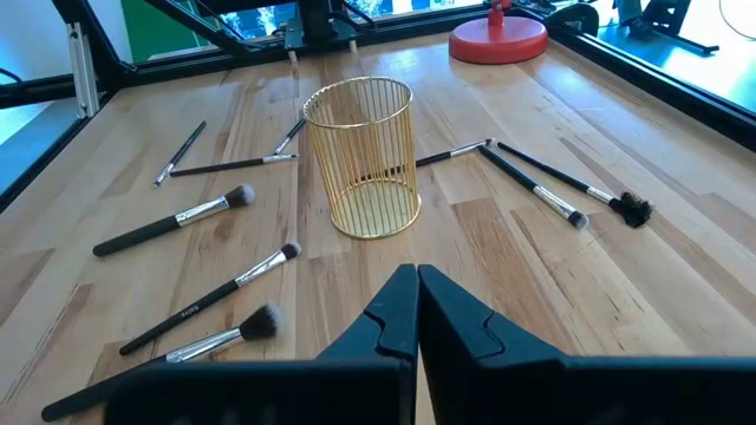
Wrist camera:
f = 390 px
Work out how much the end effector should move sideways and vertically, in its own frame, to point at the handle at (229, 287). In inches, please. 4.9 in to the left / 3.7 in down
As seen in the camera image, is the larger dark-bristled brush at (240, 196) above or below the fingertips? above
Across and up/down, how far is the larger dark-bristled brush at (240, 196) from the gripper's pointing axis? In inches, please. 5.8 in to the left / 2.2 in down
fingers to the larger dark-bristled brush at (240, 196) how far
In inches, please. 11.7 in
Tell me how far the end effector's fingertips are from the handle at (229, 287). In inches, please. 8.5 in
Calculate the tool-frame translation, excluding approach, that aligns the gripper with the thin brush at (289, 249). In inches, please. 3.4 in to the left / 3.1 in down
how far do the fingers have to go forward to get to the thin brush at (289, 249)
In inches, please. 7.1 in
